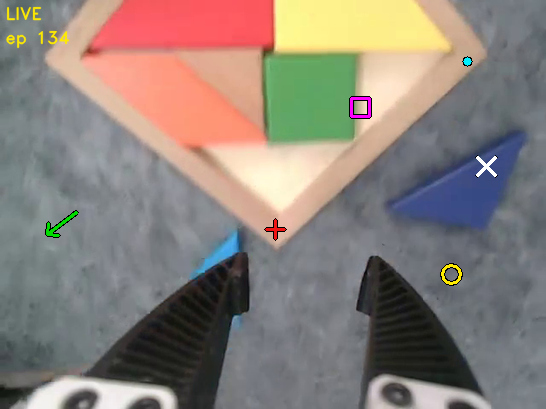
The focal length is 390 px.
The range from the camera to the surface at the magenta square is 16.9 cm.
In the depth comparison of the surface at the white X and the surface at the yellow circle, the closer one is the surface at the white X.
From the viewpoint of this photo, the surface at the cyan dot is 15.9 cm away.
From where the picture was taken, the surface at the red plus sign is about 18.2 cm away.
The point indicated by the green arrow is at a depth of 18.5 cm.
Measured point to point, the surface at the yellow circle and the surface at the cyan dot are 10.6 cm apart.
